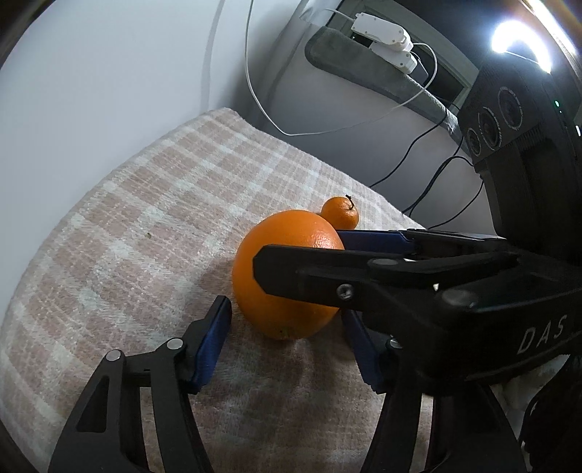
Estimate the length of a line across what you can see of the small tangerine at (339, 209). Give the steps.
Physical size ≈ 3.6 cm
Opposite edges: (327, 199), (357, 225)
Apparent size = √((357 − 327)² + (225 − 199)²) = 40 px
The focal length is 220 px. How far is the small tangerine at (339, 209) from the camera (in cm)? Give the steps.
Distance from the camera = focal length × physical size ÷ apparent size = 220 × 3.6 ÷ 40 = 19.8 cm
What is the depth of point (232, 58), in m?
0.213
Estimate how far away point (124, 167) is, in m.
0.145
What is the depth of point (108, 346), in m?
0.078
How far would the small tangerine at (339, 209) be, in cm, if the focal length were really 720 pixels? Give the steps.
Distance from the camera = focal length × physical size ÷ apparent size = 720 × 3.6 ÷ 40 = 64.8 cm
